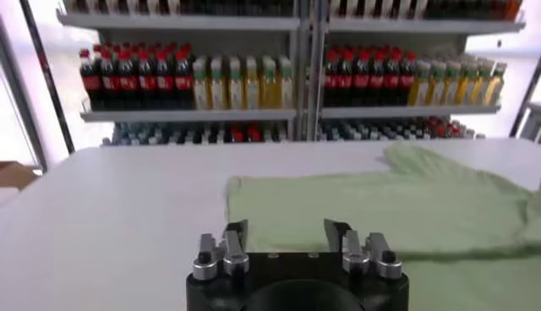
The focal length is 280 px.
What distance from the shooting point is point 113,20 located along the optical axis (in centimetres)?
101.1

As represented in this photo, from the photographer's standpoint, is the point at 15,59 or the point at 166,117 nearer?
the point at 166,117

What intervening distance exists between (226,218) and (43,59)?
97.3 centimetres

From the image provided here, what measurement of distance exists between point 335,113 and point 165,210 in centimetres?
93.8

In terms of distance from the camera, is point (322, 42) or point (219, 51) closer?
point (322, 42)

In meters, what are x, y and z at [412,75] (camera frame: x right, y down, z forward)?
(0.623, -0.368, 1.213)

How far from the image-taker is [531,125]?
1.158 meters

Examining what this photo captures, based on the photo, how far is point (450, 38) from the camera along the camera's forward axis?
151.2cm

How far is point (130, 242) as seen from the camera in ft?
1.292

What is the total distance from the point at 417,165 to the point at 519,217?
7.82 inches

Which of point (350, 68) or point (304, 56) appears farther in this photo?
point (350, 68)

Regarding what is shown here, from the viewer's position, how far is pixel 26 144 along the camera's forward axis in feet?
6.000

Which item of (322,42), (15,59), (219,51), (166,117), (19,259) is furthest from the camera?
(15,59)

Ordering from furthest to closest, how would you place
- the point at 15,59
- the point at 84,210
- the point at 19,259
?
the point at 15,59, the point at 84,210, the point at 19,259

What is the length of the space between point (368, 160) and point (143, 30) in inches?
48.59

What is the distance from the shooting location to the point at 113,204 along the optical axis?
472 mm

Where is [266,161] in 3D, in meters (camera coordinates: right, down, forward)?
(-0.009, 0.004, 0.619)

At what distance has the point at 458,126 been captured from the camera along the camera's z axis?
146.7 centimetres

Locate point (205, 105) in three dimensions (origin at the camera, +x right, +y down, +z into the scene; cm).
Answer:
(-27.2, -23.0, 117.5)

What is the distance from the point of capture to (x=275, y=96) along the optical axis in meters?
1.199

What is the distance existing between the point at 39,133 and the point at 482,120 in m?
2.996

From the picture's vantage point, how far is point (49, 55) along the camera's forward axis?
5.187ft

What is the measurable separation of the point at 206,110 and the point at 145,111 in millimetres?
249
